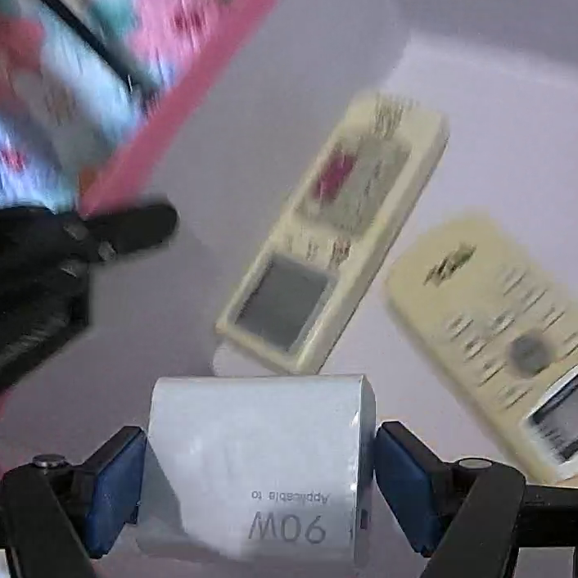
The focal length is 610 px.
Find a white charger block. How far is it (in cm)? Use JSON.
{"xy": [255, 470], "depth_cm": 12.3}
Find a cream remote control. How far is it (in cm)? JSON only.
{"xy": [560, 396], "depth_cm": 19.5}
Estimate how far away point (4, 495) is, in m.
0.084
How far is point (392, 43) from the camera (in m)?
0.299
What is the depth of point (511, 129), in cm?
26.3
